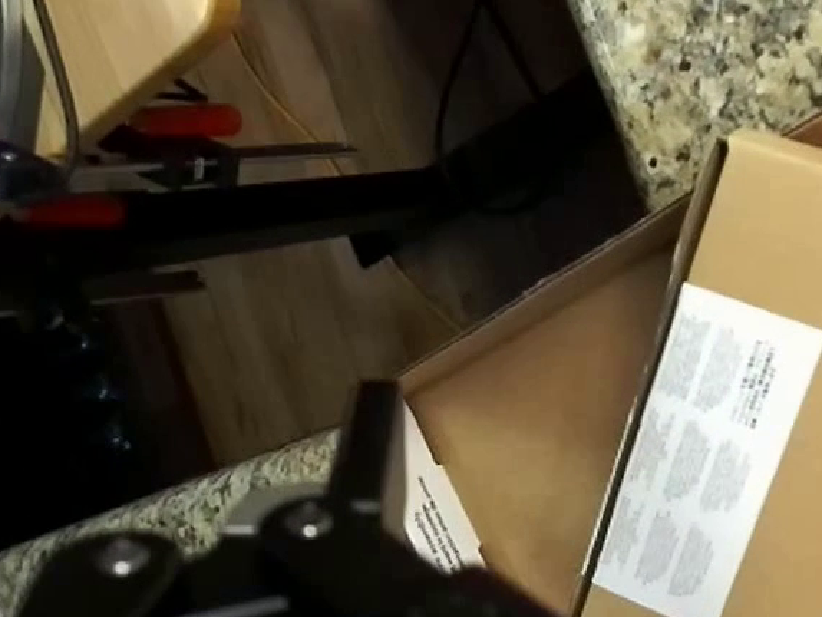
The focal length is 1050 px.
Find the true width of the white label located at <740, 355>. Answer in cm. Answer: about 5.0 cm
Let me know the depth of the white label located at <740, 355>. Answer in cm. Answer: about 35.9 cm
